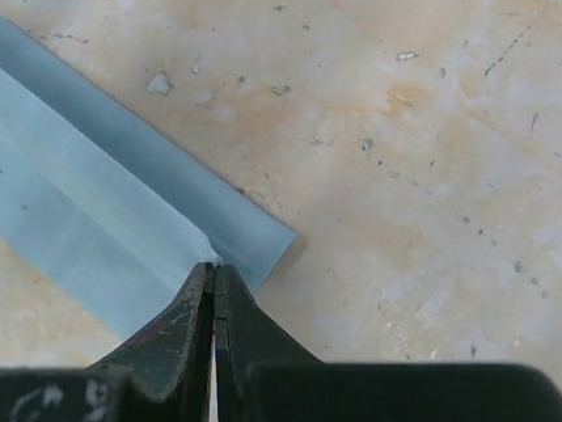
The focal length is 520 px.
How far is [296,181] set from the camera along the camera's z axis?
0.579 ft

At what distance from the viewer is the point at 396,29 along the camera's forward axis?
0.577 feet

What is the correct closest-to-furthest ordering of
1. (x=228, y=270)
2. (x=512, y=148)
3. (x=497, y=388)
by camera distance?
1. (x=497, y=388)
2. (x=228, y=270)
3. (x=512, y=148)

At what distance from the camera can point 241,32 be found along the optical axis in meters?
0.178

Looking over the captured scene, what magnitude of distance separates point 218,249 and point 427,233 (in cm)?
7.0

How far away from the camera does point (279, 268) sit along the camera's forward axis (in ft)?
0.578

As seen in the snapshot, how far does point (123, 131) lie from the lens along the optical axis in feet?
0.583

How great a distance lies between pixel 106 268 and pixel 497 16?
0.157 m

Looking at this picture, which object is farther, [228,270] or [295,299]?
[295,299]

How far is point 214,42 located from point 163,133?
3.6 centimetres

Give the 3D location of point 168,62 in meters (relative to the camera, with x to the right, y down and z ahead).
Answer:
(-0.040, -0.053, 0.179)

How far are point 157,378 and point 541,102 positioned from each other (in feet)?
0.509

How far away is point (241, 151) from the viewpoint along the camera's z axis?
0.177 metres

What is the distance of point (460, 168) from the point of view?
174 mm

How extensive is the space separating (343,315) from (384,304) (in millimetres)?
14

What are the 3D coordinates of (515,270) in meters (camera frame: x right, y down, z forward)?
(0.075, 0.019, 0.173)

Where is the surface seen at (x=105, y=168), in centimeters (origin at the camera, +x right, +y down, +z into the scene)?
(-5.6, -1.4, 16.0)

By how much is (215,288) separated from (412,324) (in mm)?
80

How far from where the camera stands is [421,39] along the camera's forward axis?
17.6cm

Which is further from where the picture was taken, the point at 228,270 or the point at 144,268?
the point at 144,268

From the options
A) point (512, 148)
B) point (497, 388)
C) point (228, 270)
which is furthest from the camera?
point (512, 148)

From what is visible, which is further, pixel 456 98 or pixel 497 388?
pixel 456 98

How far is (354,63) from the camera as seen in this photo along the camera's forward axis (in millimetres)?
176
